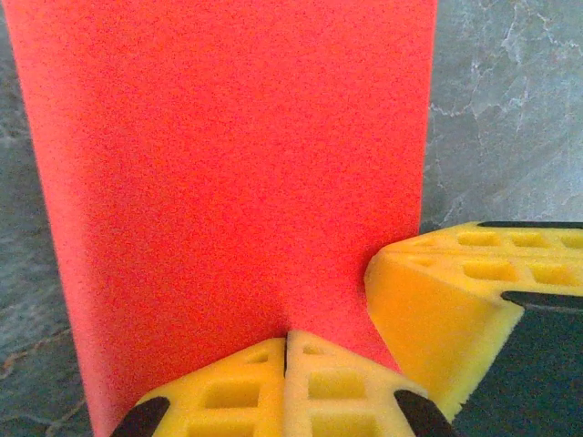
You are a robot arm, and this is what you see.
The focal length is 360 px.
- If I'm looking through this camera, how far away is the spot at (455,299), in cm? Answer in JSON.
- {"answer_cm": 8}
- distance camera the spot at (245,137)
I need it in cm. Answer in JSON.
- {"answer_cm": 7}
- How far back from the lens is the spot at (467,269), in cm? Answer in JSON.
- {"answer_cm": 9}
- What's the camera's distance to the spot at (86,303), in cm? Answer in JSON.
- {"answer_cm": 6}
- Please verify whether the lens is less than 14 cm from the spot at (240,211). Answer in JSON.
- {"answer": true}
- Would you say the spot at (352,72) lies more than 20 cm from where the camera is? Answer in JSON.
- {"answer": false}
